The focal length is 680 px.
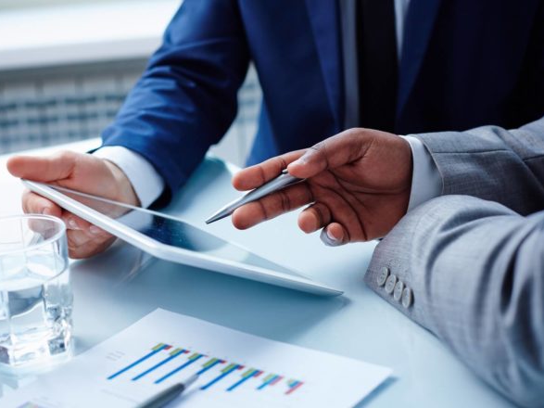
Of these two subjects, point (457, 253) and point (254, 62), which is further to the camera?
point (254, 62)

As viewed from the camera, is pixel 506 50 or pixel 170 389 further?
pixel 506 50

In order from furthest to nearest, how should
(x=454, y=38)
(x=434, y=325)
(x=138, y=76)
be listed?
(x=138, y=76) > (x=454, y=38) > (x=434, y=325)

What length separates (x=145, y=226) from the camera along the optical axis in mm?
690

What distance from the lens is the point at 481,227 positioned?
0.59 m

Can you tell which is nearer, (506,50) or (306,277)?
(306,277)

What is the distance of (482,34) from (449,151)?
0.52m

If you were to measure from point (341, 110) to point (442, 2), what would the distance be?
257 millimetres

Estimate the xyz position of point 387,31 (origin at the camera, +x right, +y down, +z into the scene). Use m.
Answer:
(0.21, -0.32, 1.25)

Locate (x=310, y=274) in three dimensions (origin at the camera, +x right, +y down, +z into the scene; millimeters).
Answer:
(42, 75, 732)

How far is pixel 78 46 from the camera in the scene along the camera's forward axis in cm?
183

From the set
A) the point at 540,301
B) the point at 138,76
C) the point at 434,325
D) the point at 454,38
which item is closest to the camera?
the point at 540,301

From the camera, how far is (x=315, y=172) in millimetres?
732

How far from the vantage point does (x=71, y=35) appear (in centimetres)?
193

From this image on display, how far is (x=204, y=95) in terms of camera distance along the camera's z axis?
1.19 meters

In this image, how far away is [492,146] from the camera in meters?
0.81

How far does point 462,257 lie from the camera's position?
0.56m

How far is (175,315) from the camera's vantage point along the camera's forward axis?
66cm

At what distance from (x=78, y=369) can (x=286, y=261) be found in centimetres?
27

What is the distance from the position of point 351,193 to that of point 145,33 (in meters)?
1.27

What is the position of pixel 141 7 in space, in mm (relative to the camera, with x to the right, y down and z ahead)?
(-429, -643, 2232)

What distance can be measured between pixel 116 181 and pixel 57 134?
128 centimetres

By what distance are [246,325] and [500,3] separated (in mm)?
854
